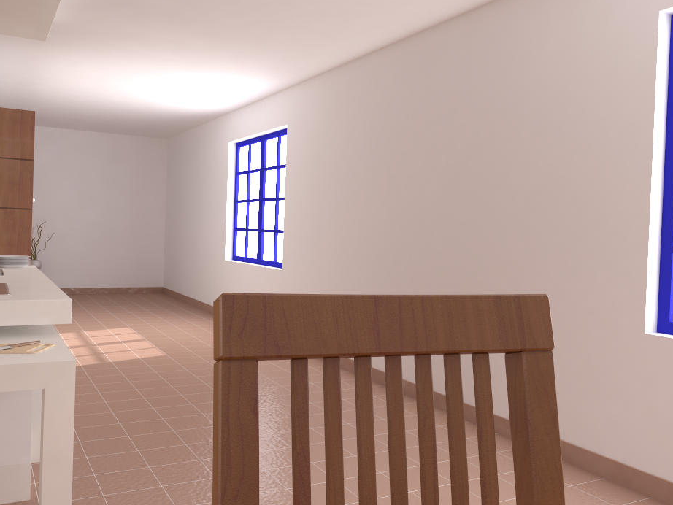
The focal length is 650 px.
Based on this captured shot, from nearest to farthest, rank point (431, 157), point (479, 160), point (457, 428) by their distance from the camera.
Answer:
1. point (457, 428)
2. point (479, 160)
3. point (431, 157)

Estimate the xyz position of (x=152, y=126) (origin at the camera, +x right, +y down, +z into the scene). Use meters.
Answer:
(-2.62, -1.79, 9.17)

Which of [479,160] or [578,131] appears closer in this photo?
[578,131]

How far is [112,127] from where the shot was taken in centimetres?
938

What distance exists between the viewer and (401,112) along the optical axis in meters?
4.60

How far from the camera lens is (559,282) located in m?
3.32

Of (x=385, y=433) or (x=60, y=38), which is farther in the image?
(x=60, y=38)

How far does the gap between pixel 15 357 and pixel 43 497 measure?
477 mm

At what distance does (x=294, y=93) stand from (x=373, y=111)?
1.50m

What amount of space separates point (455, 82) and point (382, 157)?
928 mm

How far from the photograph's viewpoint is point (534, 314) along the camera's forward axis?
2.12 ft

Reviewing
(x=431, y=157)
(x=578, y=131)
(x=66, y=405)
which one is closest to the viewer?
(x=66, y=405)

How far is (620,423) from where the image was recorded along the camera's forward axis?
118 inches

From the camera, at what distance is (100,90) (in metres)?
6.80

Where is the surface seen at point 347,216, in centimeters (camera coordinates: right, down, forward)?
(9, -29, 527)

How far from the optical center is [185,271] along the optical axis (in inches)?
370

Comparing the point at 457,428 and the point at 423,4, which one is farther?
the point at 423,4

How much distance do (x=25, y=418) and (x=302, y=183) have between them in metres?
3.79

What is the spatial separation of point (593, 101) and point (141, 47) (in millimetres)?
3476

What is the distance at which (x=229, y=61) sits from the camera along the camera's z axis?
5393mm

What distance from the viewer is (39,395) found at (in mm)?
2990

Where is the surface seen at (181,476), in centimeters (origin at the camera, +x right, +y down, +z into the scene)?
(-69, 100, 289)

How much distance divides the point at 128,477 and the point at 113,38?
132 inches
